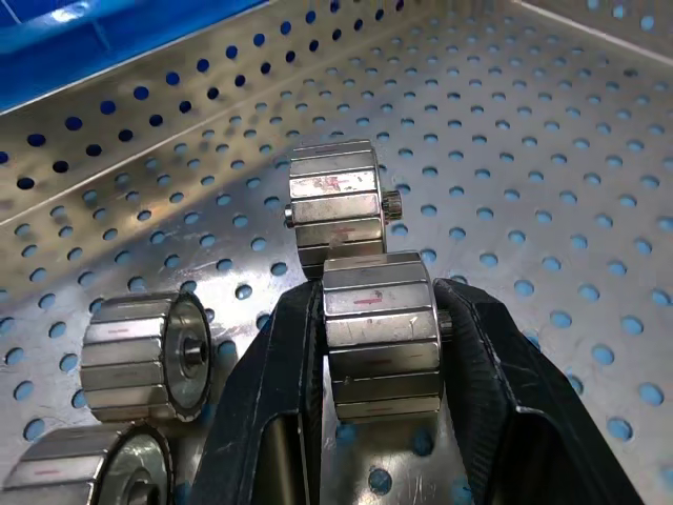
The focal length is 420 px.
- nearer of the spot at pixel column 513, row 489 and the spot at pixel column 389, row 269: The spot at pixel column 513, row 489.
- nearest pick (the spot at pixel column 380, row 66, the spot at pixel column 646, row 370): The spot at pixel column 646, row 370.
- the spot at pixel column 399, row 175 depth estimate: 6.9 inches.
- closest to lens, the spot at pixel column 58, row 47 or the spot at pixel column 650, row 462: The spot at pixel column 650, row 462.
